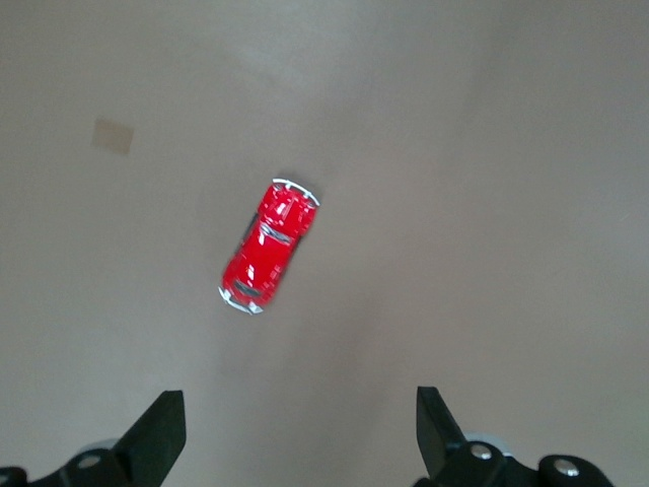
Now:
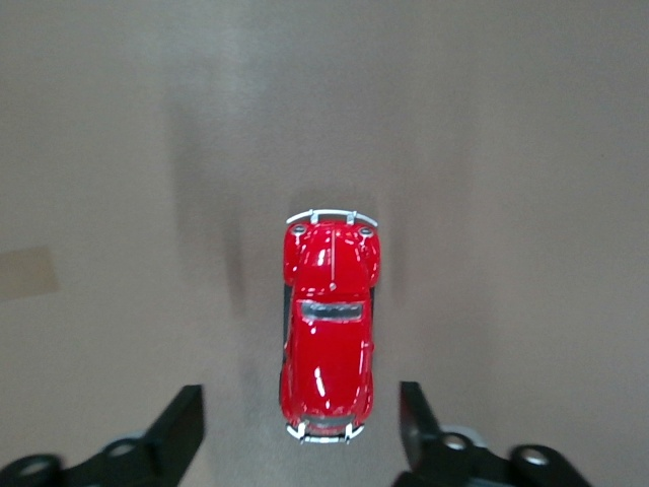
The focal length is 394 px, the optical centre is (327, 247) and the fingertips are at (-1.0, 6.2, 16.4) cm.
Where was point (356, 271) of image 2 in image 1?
[296, 222]
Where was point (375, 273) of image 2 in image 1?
[305, 229]
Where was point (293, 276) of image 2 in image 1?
[263, 209]
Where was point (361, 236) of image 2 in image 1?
[307, 206]
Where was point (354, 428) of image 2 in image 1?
[256, 308]
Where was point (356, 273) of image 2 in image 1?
[296, 223]
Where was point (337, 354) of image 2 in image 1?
[267, 259]
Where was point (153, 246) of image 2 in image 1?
[193, 159]
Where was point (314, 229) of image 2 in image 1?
[285, 191]
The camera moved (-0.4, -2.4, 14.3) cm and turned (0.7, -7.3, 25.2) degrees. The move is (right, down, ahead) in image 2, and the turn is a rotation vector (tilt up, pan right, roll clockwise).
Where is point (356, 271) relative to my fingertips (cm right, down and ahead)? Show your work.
Same point in image 1: (296, 222)
Lens distortion: small
With the camera's turn undone = (296, 222) rotated by (-0.7, 7.3, -25.2) degrees = (338, 231)
Disparity in y = 231 - 271 = -40 px
Pixels from centre = 231 - 247 = -16 px
Depth = (focal length × move down - pixels from centre × move ahead) / disparity = (394 × (-2.4) - (-16) × 14.3) / (-40) = (-945.6 - (-228.8)) / (-40) = -716.8 / (-40) = 17.9 cm
Right of the camera = (x - centre x) × depth / focal length = (356 - 327) × 17.9 / 394 = 1.3 cm
Down from the camera = (y - centre y) × depth / focal length = (271 - 247) × 17.9 / 394 = 1.1 cm
Offset = (right, down, depth) - fingertips = (1.3, 1.1, 17.9) - (-1.0, 6.2, 16.4) = (2.3, -5.1, 1.5) cm
If I closed now, would that point be between the fingertips? no
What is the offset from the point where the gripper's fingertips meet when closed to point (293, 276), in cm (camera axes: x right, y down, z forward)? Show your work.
Same point in image 1: (263, 209)
Lens distortion: small
With the camera's turn undone = (263, 209) rotated by (-0.7, 7.3, -25.2) degrees = (303, 234)
Disparity in y = 234 - 276 = -42 px
Pixels from centre = 234 - 247 = -13 px
Depth = (focal length × move down - pixels from centre × move ahead) / disparity = (394 × (-2.4) - (-13) × 14.3) / (-42) = (-945.6 - (-185.9)) / (-42) = -759.7 / (-42) = 18.1 cm
Right of the camera = (x - centre x) × depth / focal length = (293 - 327) × 18.1 / 394 = -1.6 cm
Down from the camera = (y - centre y) × depth / focal length = (276 - 247) × 18.1 / 394 = 1.3 cm
Offset = (right, down, depth) - fingertips = (-1.6, 1.3, 18.1) - (-1.0, 6.2, 16.4) = (-0.6, -4.9, 1.7) cm
If I closed now, would that point be between the fingertips? no
